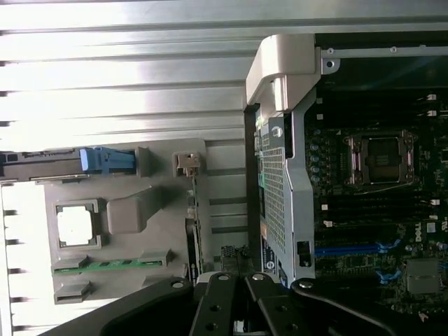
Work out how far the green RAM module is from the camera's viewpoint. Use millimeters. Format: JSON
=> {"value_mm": 350}
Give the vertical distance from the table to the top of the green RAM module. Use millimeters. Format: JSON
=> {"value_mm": 35}
